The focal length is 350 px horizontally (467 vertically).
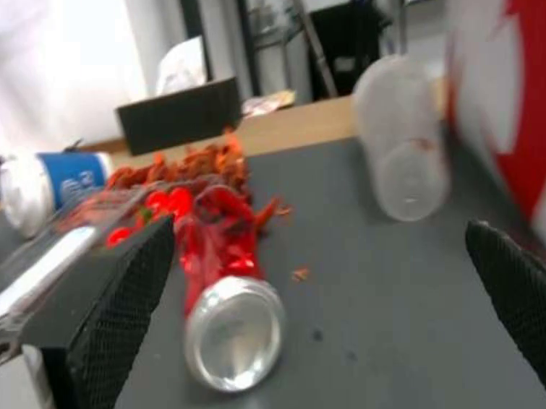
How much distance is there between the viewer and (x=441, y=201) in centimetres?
30.9

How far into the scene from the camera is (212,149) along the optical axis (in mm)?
512

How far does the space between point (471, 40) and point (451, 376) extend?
0.218 metres

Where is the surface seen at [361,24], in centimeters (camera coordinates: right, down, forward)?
(50.3, -76.2, 195.9)

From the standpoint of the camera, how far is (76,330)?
0.237 ft

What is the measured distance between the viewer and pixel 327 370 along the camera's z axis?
0.659 feet

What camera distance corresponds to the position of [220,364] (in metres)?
0.192

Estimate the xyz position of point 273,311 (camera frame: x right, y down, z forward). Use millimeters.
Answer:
(1, 44, 192)

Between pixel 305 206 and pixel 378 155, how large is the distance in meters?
0.097

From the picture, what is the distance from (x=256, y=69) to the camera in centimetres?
141.7

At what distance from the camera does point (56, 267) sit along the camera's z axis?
1.193 ft

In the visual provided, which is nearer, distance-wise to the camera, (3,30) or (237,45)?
(3,30)

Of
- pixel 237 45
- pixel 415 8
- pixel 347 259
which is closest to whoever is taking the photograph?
pixel 347 259

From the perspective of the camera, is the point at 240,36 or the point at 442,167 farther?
the point at 240,36

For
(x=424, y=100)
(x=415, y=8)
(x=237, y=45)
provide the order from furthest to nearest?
(x=415, y=8), (x=237, y=45), (x=424, y=100)

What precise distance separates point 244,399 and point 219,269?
0.193ft

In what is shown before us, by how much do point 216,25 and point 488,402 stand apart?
42.32 inches

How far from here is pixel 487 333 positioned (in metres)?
0.190

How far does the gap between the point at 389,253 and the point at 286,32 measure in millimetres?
1782

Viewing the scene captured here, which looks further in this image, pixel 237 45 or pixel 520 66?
pixel 237 45

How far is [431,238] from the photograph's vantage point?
0.889 ft

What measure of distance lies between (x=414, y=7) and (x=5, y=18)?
7.647ft

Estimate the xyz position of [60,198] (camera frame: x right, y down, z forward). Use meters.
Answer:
(-0.282, -0.006, 0.479)
